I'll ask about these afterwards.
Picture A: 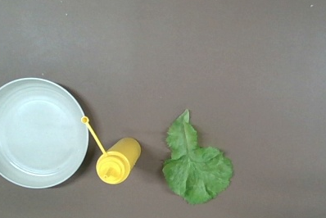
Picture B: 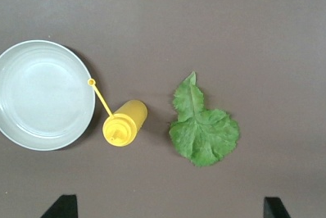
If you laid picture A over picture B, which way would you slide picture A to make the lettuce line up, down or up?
Up
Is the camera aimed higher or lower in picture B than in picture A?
Lower
